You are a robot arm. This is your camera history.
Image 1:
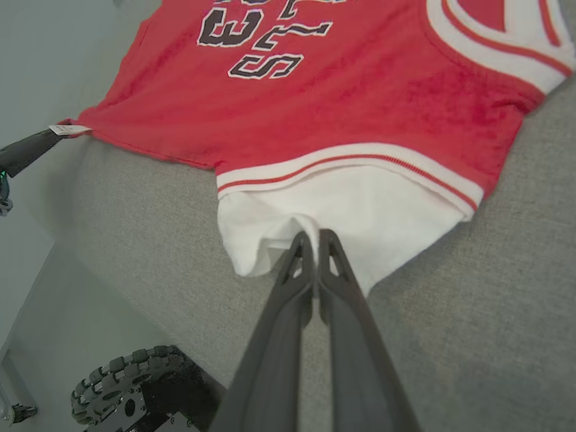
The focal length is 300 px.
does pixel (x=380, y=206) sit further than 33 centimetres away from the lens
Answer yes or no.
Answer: No.
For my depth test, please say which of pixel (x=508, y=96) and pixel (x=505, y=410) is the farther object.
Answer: Pixel (x=508, y=96).
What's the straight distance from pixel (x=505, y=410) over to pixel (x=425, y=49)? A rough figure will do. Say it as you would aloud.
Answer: Nineteen centimetres.
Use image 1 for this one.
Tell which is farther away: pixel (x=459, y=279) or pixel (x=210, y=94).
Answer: Pixel (x=210, y=94).
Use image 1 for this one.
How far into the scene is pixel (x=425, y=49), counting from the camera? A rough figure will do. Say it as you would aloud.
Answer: Seventeen centimetres.
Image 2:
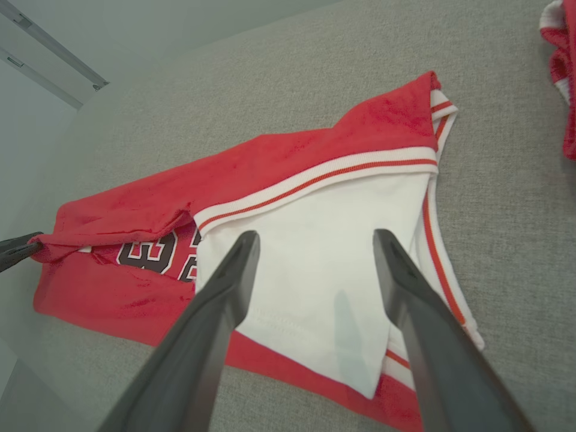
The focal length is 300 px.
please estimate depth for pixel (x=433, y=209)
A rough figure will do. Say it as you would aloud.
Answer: Sixteen centimetres.
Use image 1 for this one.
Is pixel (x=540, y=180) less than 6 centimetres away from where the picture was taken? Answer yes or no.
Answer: No.
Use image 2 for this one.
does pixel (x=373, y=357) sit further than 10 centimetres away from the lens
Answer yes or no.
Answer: Yes.
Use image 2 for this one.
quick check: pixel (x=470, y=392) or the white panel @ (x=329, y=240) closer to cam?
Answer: Pixel (x=470, y=392).
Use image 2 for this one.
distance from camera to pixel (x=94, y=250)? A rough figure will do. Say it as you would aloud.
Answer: Thirty-one centimetres.
